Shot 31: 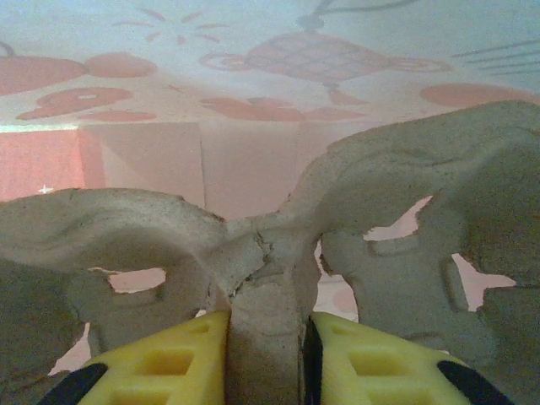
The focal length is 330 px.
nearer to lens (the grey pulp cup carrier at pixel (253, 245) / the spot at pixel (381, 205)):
The grey pulp cup carrier at pixel (253, 245).
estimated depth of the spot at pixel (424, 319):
12.0 cm.
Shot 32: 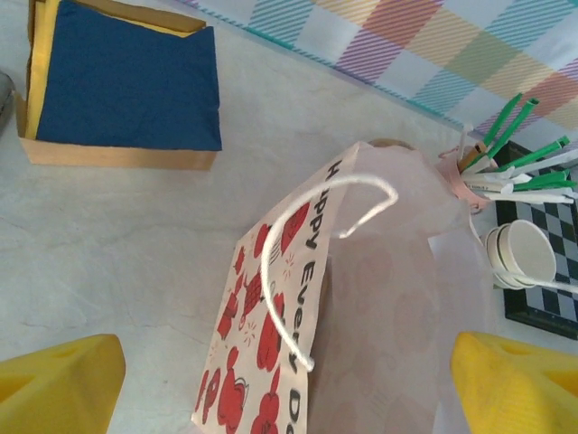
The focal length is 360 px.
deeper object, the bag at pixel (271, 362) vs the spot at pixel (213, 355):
The spot at pixel (213, 355).
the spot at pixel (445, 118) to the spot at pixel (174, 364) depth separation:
36.8 cm.
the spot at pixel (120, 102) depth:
42.7 cm.
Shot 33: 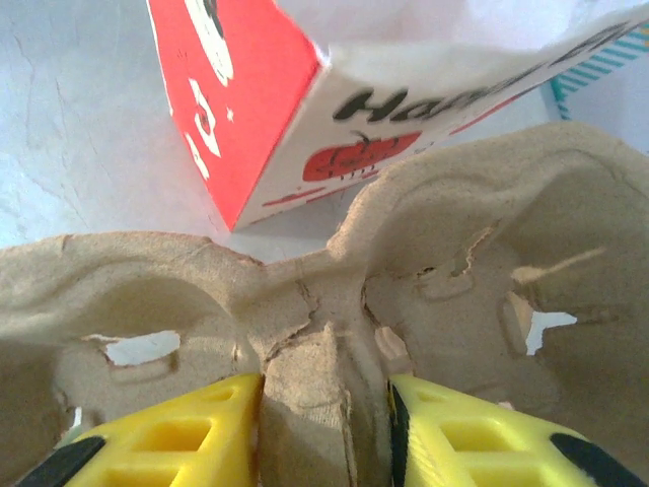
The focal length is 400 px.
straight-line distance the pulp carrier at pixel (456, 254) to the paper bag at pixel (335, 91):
5.9 cm.
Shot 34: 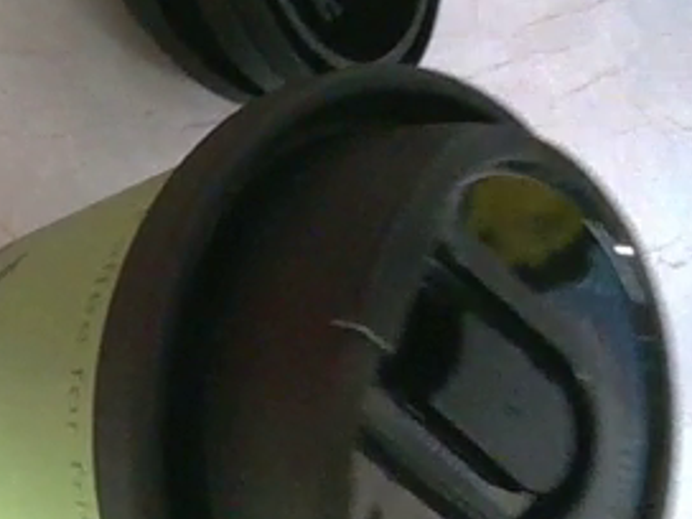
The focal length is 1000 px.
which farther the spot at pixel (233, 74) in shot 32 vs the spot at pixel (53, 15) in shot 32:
The spot at pixel (233, 74) in shot 32.
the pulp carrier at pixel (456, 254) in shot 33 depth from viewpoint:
11.7 cm.
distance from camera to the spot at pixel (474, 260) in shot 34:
11.3 cm.
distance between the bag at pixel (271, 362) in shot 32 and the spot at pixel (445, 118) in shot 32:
70.1 cm.
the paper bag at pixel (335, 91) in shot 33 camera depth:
8.8 cm.
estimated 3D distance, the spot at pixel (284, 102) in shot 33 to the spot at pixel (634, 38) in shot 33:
43.9 cm.
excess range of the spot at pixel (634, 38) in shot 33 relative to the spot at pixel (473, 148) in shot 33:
28.6 cm.
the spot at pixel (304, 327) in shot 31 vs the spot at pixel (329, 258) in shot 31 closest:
The spot at pixel (304, 327) in shot 31.
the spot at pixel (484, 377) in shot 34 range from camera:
11.3 cm.
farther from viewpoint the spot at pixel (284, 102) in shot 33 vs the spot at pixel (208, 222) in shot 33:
The spot at pixel (208, 222) in shot 33.
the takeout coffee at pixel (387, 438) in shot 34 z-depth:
10.2 cm.
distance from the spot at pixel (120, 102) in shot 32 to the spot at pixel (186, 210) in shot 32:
15.2 cm.
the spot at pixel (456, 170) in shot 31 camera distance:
9.1 cm.
